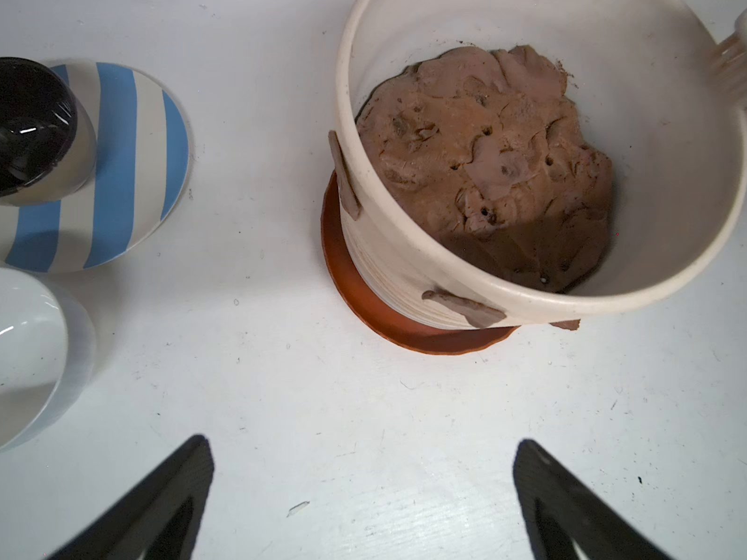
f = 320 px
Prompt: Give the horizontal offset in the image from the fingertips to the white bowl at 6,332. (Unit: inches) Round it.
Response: Left by 11 inches.

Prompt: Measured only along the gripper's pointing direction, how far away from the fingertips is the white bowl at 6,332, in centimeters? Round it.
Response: 14 centimeters.

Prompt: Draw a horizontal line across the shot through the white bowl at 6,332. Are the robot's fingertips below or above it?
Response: Below.

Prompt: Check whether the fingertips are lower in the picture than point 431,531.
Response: No.

